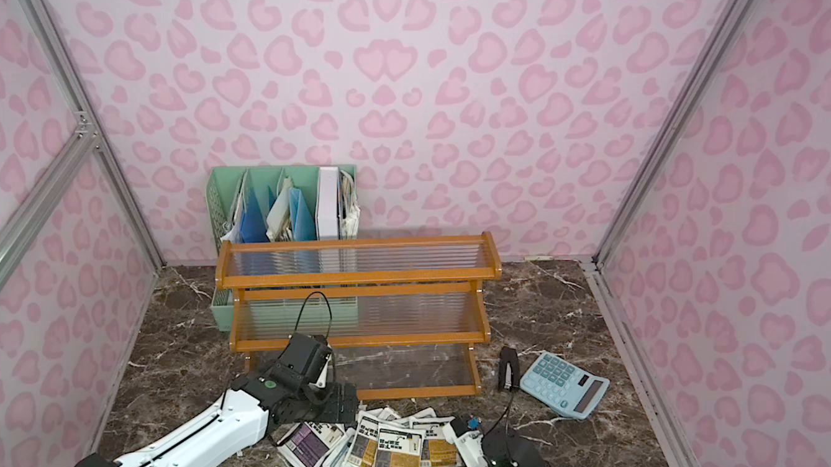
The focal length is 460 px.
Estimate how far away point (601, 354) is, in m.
1.048
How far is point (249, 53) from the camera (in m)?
0.884
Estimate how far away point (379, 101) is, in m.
0.958
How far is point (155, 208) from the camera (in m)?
1.147
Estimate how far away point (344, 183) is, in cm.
102.9
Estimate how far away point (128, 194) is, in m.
1.081
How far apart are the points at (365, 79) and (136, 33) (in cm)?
43.0
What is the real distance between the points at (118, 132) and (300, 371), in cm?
71.0
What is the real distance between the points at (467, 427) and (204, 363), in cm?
59.9
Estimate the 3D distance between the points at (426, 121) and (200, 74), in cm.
46.8
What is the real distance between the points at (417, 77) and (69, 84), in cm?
66.5
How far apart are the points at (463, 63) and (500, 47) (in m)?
0.073
